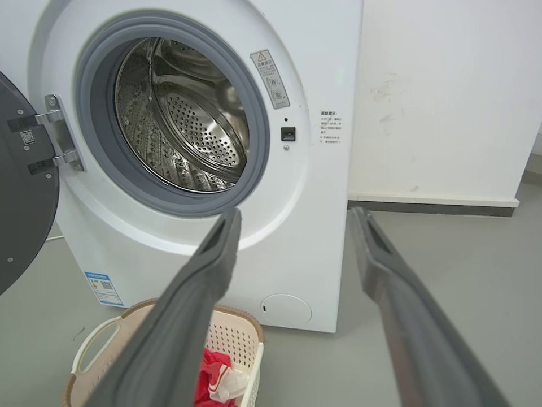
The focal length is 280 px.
Range to pixel column 475, row 163 in inches?
36.9 inches or so.
I'd like to know which is nearer the camera: pixel column 442, row 196 or pixel column 64, row 315.
Going with pixel column 64, row 315.
Looking at this photo, is pixel column 364, row 171 or pixel column 346, row 328 farther from where the picture was taken?
Pixel column 364, row 171, I'd say.
How far does pixel column 248, row 320 lie from the point of view of this shot in inches?
Roughly 21.5 inches from the viewpoint.
depth of pixel column 173, row 256
In inches, please.
Looks like 23.7 inches.
